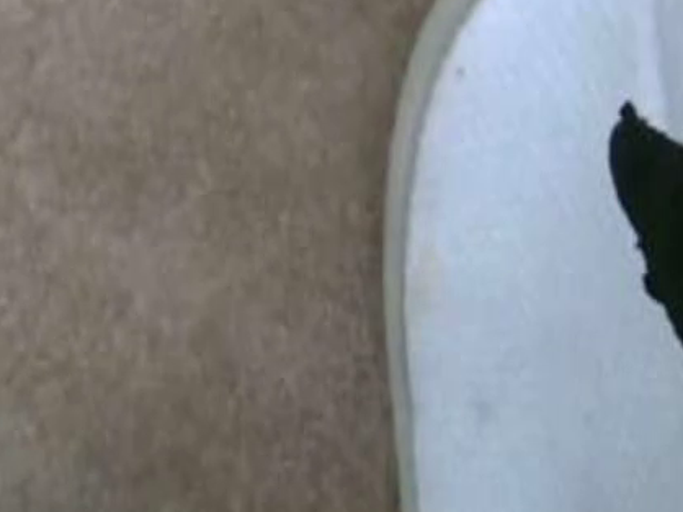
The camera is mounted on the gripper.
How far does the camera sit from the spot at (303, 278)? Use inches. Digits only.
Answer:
10.1
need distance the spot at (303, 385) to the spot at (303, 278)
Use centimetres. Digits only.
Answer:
2.7
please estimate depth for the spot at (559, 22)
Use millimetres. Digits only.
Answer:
199
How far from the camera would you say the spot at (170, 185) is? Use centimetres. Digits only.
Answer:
25.6
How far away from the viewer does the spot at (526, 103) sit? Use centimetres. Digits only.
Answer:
20.5
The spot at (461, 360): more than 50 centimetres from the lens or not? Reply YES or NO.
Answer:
NO
